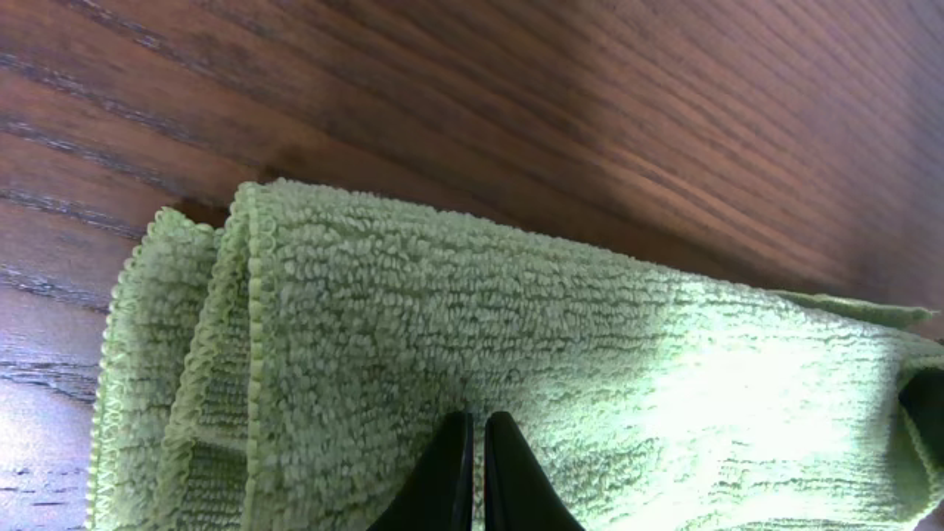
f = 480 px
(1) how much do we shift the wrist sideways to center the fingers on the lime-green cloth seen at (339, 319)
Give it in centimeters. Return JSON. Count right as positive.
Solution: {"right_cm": -2.2}
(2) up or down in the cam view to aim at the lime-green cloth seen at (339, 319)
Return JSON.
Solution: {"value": "up"}
